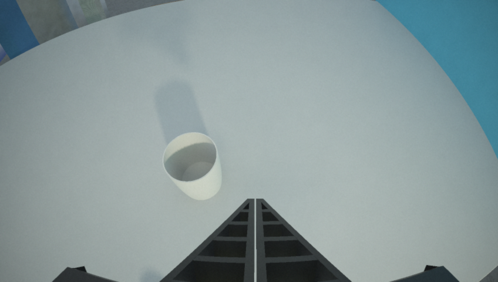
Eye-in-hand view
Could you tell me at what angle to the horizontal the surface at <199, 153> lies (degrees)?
86 deg.
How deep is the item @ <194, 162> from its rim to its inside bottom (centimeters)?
6.3 centimetres.
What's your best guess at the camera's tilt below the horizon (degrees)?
57 deg.
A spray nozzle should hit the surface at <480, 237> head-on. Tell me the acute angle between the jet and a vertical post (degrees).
0 deg.
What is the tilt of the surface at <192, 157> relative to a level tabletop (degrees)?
85 deg.
